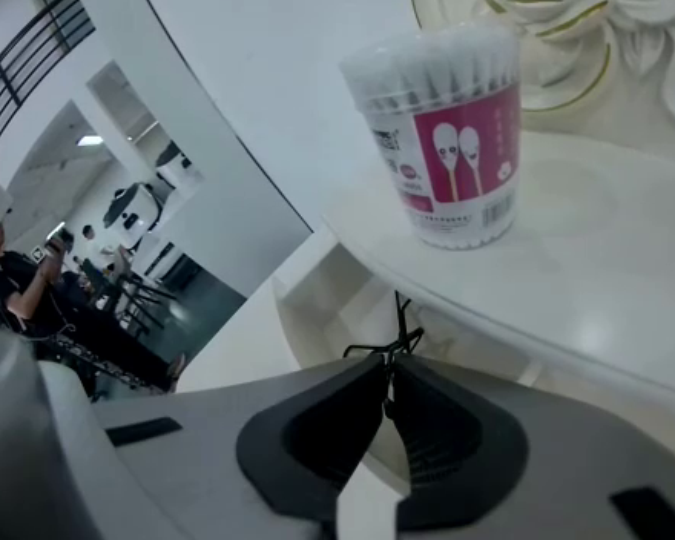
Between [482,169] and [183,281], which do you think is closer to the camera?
[482,169]

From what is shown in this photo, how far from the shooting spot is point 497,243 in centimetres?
8.0

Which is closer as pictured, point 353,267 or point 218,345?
point 353,267

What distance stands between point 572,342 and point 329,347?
0.161 meters

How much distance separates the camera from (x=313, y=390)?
0.078 m

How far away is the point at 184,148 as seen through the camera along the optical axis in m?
0.958

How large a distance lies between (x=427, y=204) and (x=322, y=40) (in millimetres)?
294

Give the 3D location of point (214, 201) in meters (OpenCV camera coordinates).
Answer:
(-0.660, -0.337, 1.166)

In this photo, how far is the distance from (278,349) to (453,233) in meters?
0.214

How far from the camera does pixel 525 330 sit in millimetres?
61

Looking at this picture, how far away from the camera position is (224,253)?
4.435 ft

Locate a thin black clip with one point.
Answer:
[401,339]

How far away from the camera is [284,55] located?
0.285 metres

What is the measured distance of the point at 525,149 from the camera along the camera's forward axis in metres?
0.093

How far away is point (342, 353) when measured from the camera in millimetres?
182

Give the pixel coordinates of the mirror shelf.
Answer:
(637, 272)

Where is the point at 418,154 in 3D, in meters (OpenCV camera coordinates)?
(0.022, -0.034, 0.059)

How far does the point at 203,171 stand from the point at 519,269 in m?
1.326

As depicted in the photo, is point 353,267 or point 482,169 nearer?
point 482,169
